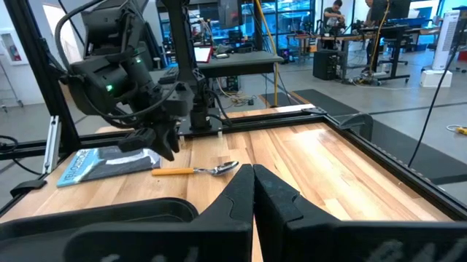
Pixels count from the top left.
The spoon within 9 inches of the fingers' ends? (Y/N) Answer: N
